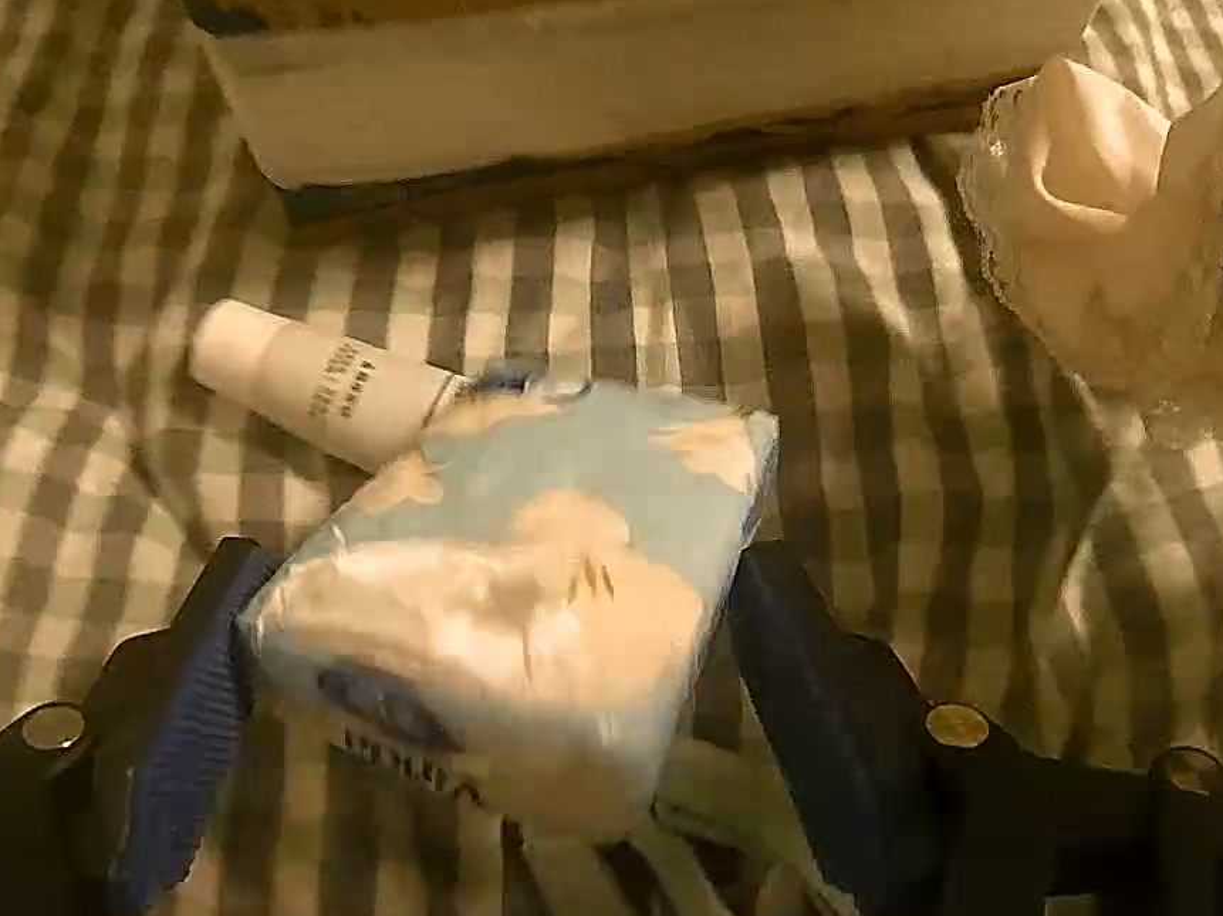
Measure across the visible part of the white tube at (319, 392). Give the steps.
Actual size ≈ 2.2 cm
Edges: (304, 438), (339, 335)
Size in pixels = √((339 − 304)² + (438 − 335)²) = 109 px
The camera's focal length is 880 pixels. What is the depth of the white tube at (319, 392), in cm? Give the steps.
Depth = focal length × actual size / size in pixels = 880 × 2.2 / 109 = 17.8 cm
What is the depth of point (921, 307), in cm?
18.0
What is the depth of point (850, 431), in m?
0.165
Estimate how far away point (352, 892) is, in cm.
12.7
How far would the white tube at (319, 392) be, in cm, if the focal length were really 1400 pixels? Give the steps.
Depth = focal length × actual size / size in pixels = 1400 × 2.2 / 109 = 28.3 cm
